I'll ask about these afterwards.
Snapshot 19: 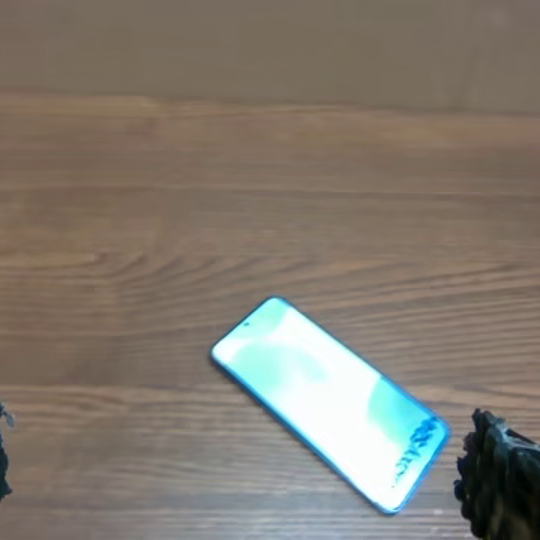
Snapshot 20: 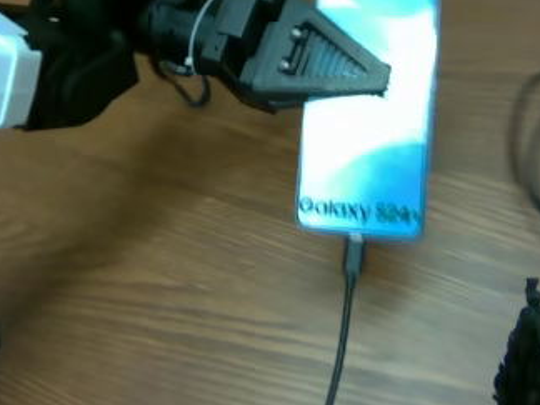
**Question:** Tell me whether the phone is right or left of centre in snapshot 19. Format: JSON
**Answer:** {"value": "right"}

